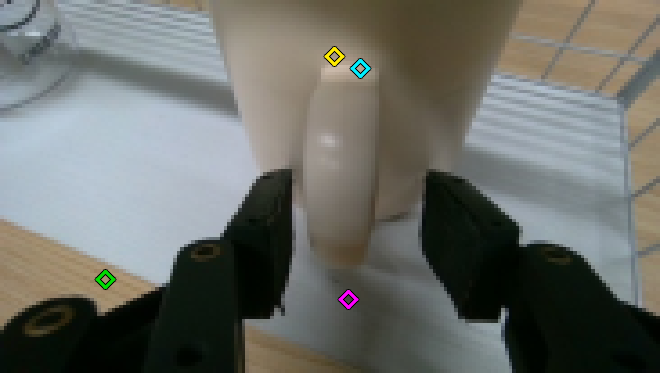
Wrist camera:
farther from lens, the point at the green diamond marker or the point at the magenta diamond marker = The point at the green diamond marker.
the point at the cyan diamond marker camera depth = 6.1 cm.
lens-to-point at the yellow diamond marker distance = 6.1 cm.
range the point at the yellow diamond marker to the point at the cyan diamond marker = 0.5 cm.
